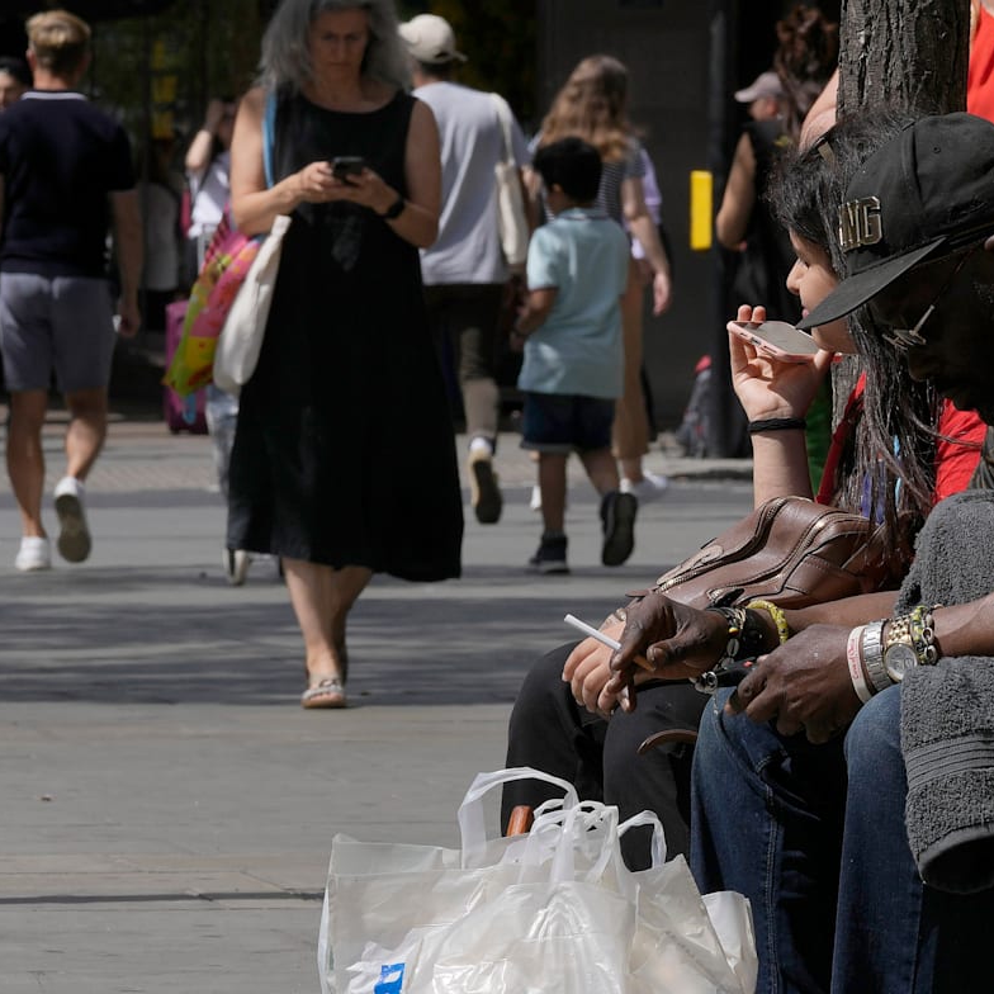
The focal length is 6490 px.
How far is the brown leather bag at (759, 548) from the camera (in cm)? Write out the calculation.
Edge pixels: (662, 574), (885, 573)
True size ~ 28.9 cm
Apparent size = sqrt((885 - 662)**2 + (574 - 573)**2) = 223 px
Depth = focal length * true size / apparent size = 6490 * 28.9 / 223 = 841.1 cm
